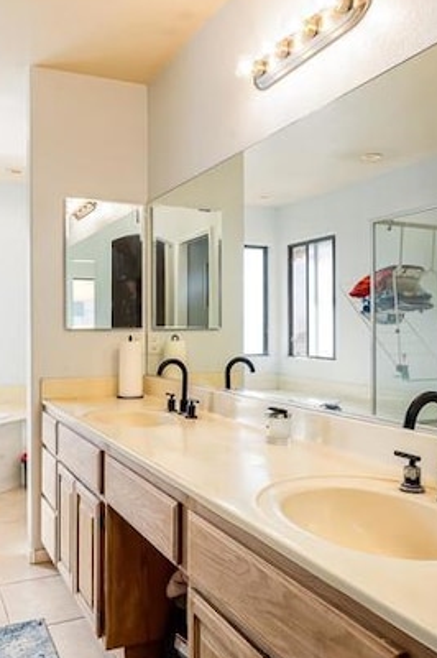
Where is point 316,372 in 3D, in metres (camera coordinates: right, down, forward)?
(0.32, 0.14, 1.90)

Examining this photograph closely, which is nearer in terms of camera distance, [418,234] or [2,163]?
[418,234]

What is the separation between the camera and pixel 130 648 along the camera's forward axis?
2.08 meters

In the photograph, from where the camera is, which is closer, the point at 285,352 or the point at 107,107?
the point at 285,352

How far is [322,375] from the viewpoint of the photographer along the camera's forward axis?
1.87 meters

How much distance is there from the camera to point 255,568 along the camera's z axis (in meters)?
1.10

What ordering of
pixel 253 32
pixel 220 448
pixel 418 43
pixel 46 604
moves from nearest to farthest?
pixel 418 43 → pixel 220 448 → pixel 253 32 → pixel 46 604

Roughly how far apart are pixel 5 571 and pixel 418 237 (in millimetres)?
2593

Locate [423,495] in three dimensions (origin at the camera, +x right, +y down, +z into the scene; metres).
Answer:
(0.46, 0.38, 1.32)

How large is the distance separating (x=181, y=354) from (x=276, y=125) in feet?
3.94

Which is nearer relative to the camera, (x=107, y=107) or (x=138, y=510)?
(x=138, y=510)

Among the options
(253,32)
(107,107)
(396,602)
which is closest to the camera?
(396,602)

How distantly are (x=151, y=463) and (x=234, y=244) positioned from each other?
104 centimetres

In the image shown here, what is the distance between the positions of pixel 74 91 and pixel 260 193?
1.48m

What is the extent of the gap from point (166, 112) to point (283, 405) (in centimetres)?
171

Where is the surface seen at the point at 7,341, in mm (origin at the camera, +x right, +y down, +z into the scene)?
(-1893, 105, 5127)

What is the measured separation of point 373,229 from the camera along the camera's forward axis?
1.68 meters

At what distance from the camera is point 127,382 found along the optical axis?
2.96 m

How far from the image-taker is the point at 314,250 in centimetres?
190

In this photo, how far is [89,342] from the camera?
303 cm

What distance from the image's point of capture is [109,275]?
305cm

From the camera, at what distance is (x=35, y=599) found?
2.62m

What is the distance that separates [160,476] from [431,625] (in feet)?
2.88
